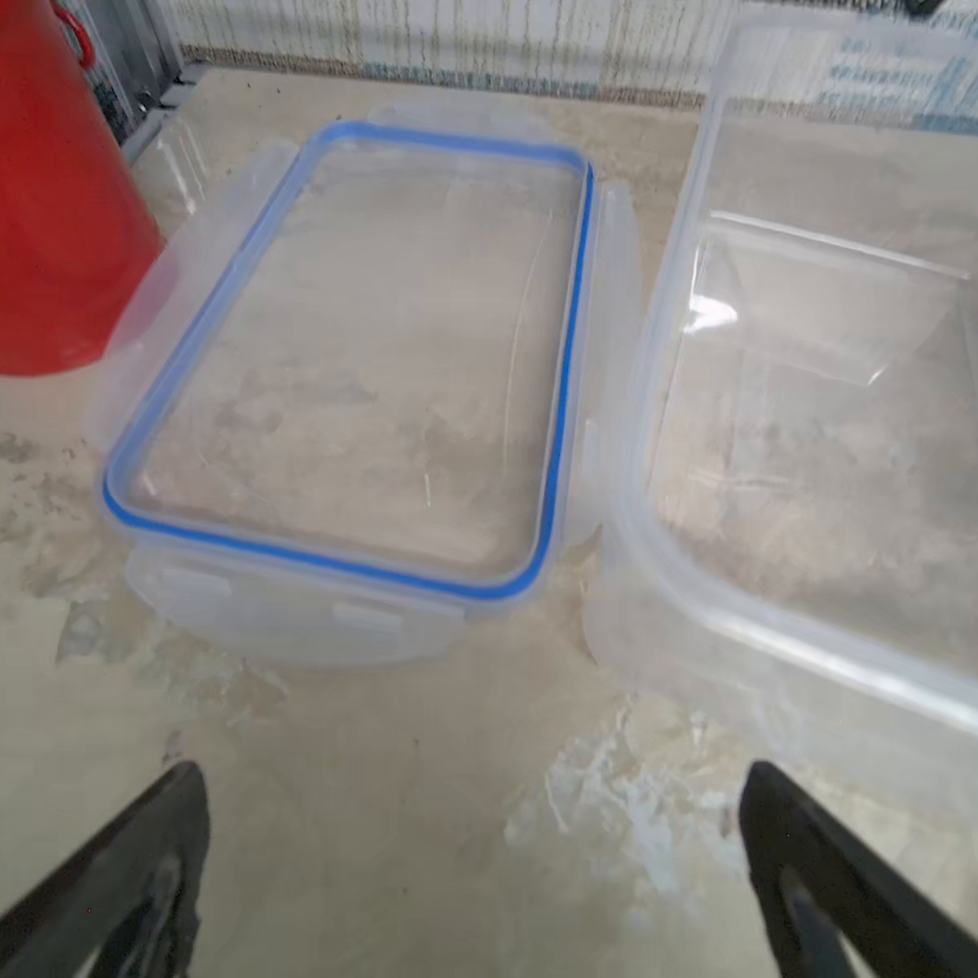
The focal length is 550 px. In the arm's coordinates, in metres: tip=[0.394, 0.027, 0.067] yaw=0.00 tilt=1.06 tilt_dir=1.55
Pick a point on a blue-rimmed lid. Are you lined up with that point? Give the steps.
Blue-rimmed lid: pixel (347, 433)
Where the gripper would land if it went straight down: (473, 812)
Error right in the image: about -0.046 m
Error up in the image: about 0.112 m
Image right, in the arm's axes = (cos(yaw), sin(yaw)) = (cos(0.00), sin(0.00)) = (1.000, 0.000)
Image up, in the arm's axes = (-sin(yaw), cos(yaw)) = (0.000, 1.000)
Move = error right * image right + error up * image up = -0.046 * (1.000, 0.000) + 0.112 * (0.000, 1.000) = (-0.046, 0.112) m
Target = tip + move = (0.394, 0.027) + (-0.046, 0.112) = (0.348, 0.139) m
Length of the move = sqrt((-0.046)^2 + 0.112^2) = 0.121 m
Lined up (within 0.02 m)? 0.121 >= 0.02, so no
